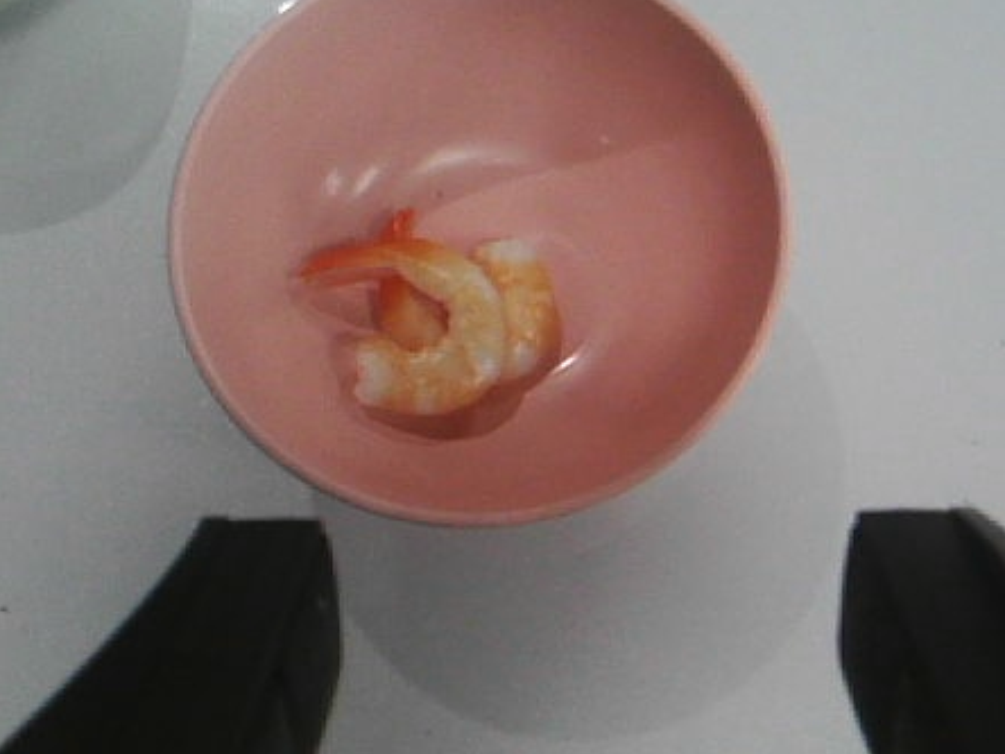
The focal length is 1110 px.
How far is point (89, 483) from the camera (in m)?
0.287
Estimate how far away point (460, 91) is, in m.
0.293
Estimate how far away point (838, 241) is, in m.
0.307
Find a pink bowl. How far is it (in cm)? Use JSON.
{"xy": [505, 89], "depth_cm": 29.4}
